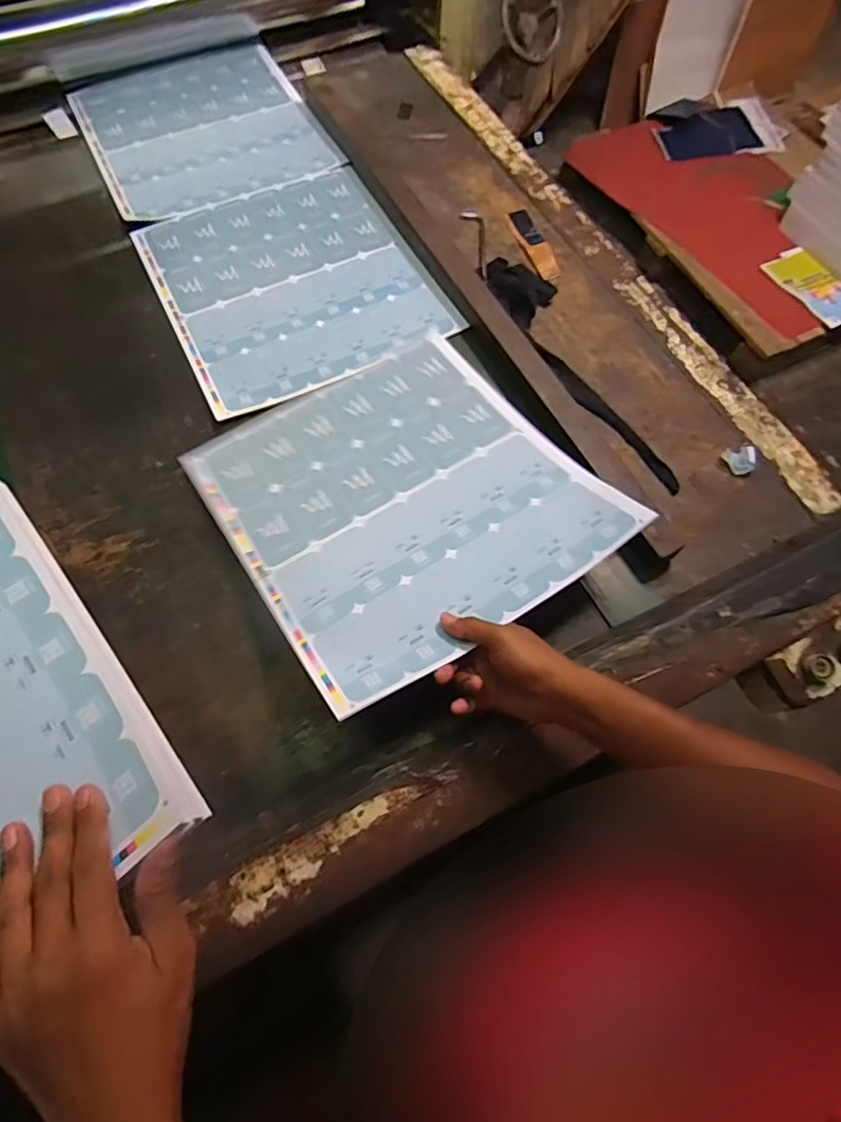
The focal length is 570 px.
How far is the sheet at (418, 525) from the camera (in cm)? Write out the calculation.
Edge pixels: (328, 707), (653, 510)
Physical size across the view ≈ 41.2 cm
Size in the image = √((653 - 328)² + (707 - 510)²) = 380 px
Depth = focal length · physical size / size in the image = 570 · 41.2 / 380 = 61.8 cm
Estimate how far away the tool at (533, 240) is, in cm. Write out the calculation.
Edge pixels: (512, 211), (556, 279)
Physical size across the view ≈ 12.2 cm
Size in the image = √((556 - 512)² + (279 - 211)²) = 81 px
Depth = focal length · physical size / size in the image = 570 · 12.2 / 81 = 85.9 cm
